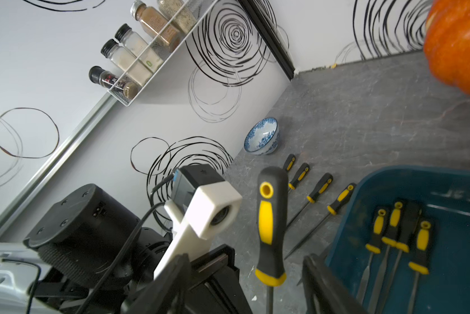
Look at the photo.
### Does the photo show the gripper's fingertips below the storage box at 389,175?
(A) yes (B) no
(A)

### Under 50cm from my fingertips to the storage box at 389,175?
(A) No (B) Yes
(B)

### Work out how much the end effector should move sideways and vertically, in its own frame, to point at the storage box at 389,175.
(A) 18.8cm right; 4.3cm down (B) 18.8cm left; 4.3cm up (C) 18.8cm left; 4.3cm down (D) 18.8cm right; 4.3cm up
(A)

